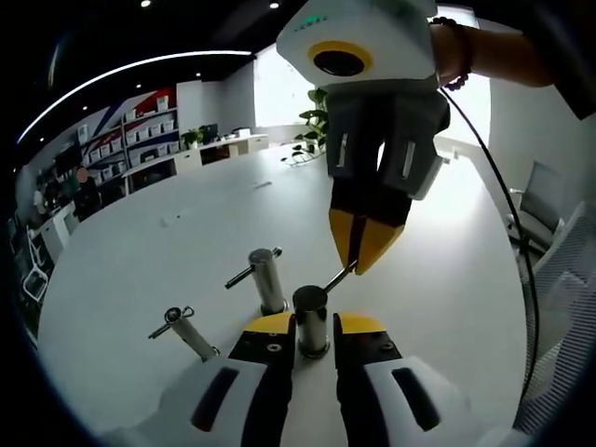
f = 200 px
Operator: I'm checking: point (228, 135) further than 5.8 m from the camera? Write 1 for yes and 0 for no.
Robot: 0
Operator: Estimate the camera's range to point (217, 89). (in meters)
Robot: 4.041 m.
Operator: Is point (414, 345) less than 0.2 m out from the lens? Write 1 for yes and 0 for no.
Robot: 1
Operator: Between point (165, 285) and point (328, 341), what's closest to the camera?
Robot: Point (328, 341).
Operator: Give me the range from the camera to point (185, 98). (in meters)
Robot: 3.476 m.
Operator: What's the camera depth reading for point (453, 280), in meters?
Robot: 0.182 m.
